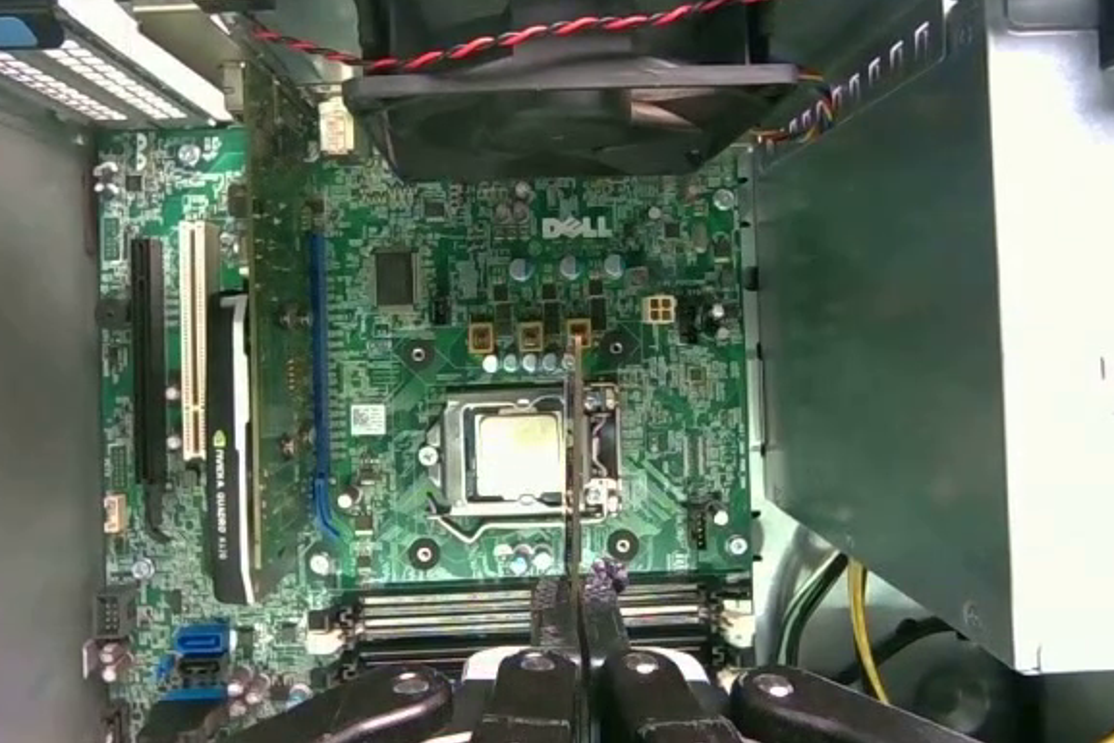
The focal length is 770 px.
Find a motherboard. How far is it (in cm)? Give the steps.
Position in the image: (346, 348)
Edges: (103, 414), (744, 414)
Apparent size = 744 - 103 = 641 px
Real size ≈ 24.3 cm
Distance = focal length × real size / apparent size = 770 × 24.3 / 641 = 29.2 cm
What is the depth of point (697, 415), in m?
0.293
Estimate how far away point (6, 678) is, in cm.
23.4
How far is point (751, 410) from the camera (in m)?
0.300
